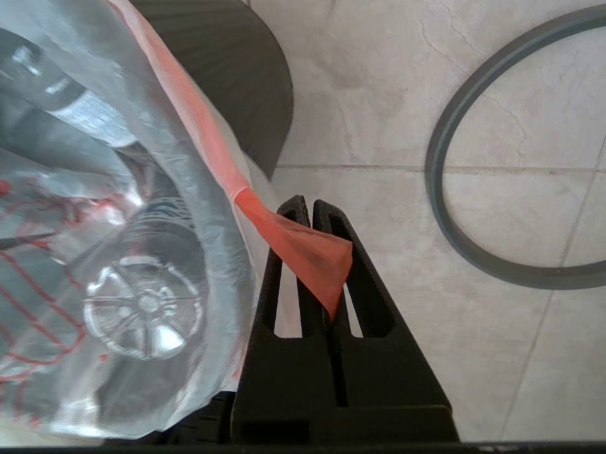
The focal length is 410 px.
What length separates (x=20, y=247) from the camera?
256mm

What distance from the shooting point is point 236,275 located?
5.65 inches

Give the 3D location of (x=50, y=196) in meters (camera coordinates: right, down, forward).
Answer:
(-0.173, -0.021, 0.266)

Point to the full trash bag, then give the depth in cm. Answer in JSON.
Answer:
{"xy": [63, 209], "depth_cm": 27.3}

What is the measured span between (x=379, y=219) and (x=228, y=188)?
33.4 centimetres

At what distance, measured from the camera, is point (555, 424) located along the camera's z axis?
55.3 centimetres

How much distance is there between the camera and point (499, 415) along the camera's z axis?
0.561 metres

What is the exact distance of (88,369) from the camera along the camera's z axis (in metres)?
0.232

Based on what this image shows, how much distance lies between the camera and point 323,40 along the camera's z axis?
351 millimetres

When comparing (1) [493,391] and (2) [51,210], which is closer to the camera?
(2) [51,210]

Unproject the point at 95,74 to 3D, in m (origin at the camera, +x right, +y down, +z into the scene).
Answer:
(-0.057, -0.041, 0.107)

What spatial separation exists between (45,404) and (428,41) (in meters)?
0.378

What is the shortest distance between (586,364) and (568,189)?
23.9 cm

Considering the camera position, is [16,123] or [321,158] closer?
[16,123]

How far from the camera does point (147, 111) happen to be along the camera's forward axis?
10.7 centimetres

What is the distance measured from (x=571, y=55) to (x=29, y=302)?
1.434 ft

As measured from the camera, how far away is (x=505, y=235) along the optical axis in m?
0.424

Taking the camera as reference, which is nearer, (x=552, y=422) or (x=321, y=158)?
(x=321, y=158)
